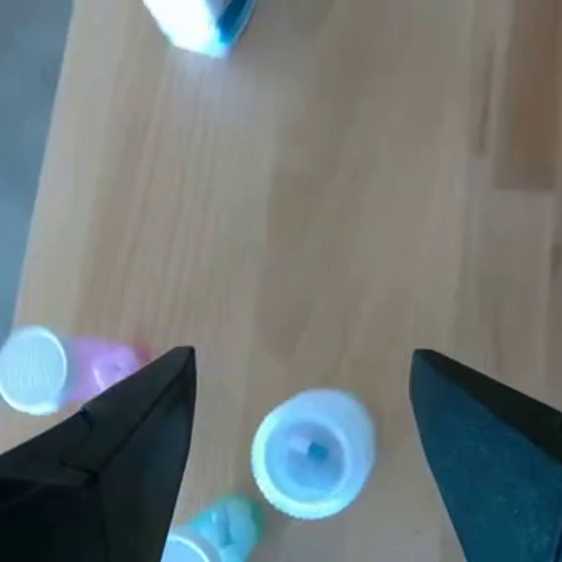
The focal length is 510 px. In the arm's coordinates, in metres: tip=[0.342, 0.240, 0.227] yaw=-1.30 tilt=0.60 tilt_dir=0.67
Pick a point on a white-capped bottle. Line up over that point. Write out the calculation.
White-capped bottle: at (309, 453)
Going straight down, the gripper lands at: (356, 379)
Gap right in the image ≈ -0.008 m
Gap up in the image ≈ -0.020 m
Image right, in the arm's axes = (cos(yaw), sin(yaw)) = (cos(-1.30), sin(-1.30)) = (0.267, -0.964)
Image up, in the arm's axes = (-sin(yaw), cos(yaw)) = (0.964, 0.267)
Move = gap right × image right + gap up × image up = -0.008 × (0.267, -0.964) + (-0.020) × (0.964, 0.267) = (-0.021, 0.002) m
New position = tip + move = (0.342, 0.240) + (-0.021, 0.002) = (0.321, 0.242) m
Distance to move = √((-0.021)² + 0.002²) = 0.021 m
Already lined up (within 0.02 m)? 0.021 ≥ 0.02, so no
